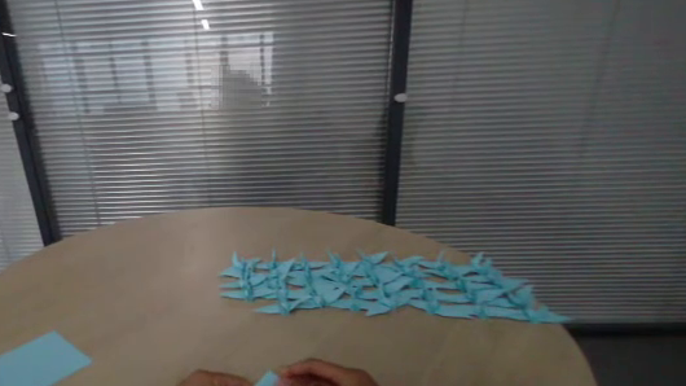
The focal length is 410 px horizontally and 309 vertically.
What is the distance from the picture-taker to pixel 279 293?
638mm

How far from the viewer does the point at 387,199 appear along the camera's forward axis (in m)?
1.428

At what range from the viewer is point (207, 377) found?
14.58 inches

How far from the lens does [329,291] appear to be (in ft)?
2.148

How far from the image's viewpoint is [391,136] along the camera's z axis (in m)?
1.341

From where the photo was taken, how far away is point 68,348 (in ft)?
1.503

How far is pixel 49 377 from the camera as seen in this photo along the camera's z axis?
1.349 feet
